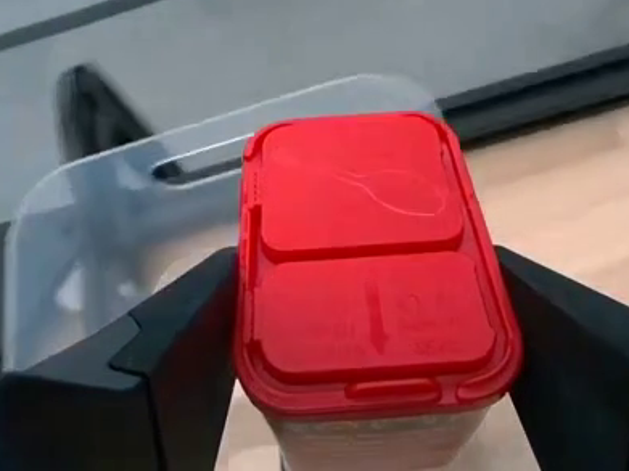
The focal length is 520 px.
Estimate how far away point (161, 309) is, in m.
0.07
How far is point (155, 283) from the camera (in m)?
0.23
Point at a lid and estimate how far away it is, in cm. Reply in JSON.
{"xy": [250, 327], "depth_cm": 8.4}
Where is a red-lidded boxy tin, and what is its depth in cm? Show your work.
Position in the image: (372, 262)
Edge pixels: (238, 298), (503, 288)
Size in pixels = sqrt((503 - 238)^2 + (298 - 288)^2) = 265 px
Actual size: about 4.4 cm
Depth = focal length * actual size / size in pixels = 520 * 4.4 / 265 = 8.6 cm
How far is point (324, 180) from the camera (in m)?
0.10
